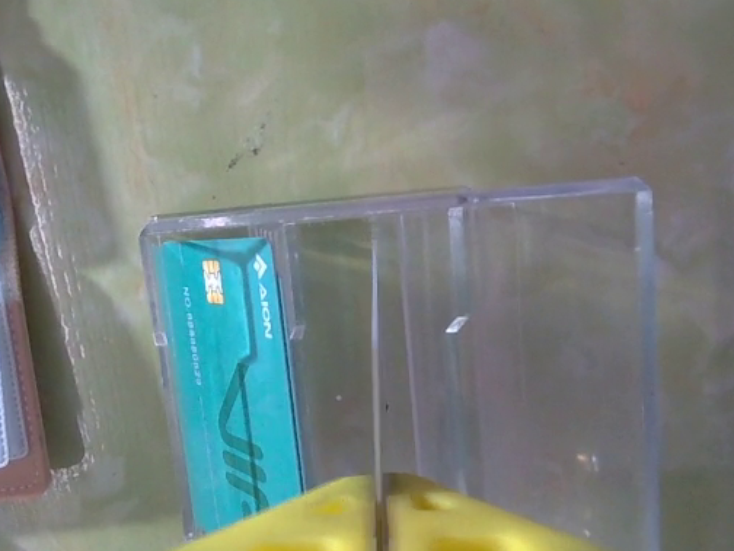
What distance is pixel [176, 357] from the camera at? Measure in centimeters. 16 cm
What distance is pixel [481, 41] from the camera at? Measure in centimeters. 16 cm
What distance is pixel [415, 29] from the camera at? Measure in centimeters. 16 cm
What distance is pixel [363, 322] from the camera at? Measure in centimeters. 17 cm
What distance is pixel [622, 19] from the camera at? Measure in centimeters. 16 cm
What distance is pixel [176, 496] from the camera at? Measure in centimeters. 18 cm
